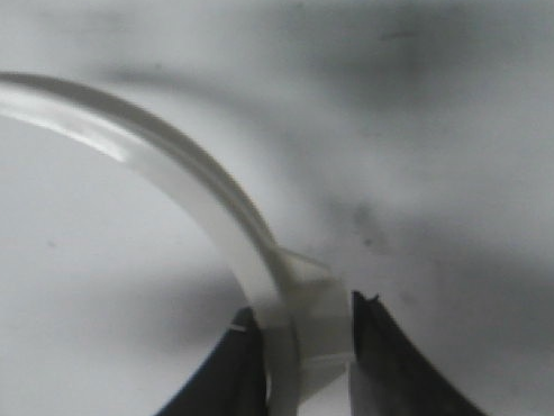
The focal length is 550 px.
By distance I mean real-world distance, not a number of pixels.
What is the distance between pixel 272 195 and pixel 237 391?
0.281 ft

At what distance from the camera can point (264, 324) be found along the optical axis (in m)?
0.103

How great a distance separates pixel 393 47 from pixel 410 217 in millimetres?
49

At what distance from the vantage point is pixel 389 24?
15.0cm

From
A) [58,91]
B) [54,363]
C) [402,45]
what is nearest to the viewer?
[58,91]

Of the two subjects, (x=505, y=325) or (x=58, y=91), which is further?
(x=505, y=325)

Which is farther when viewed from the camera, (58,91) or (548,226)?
(548,226)

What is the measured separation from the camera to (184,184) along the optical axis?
0.102 meters

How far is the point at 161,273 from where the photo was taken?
0.169 m

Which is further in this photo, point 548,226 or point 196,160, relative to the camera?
point 548,226

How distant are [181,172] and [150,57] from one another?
0.067 metres

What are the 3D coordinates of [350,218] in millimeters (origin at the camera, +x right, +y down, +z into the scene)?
(22, 3, 162)

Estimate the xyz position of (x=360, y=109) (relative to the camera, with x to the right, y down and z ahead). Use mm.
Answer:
(24, -28, 156)

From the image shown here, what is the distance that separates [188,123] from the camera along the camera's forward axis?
0.523 feet

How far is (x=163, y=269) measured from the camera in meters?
0.168

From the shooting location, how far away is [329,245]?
0.539 ft

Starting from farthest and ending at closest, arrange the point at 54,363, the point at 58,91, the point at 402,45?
the point at 54,363 > the point at 402,45 > the point at 58,91

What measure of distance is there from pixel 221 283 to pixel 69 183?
5.3 centimetres

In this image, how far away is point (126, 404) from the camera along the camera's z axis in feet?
0.584

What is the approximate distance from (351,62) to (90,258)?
0.314 feet

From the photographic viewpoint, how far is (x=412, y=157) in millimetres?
157

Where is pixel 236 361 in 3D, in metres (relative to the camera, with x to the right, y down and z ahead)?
(-0.006, 0.025, 0.090)

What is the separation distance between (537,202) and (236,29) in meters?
0.099
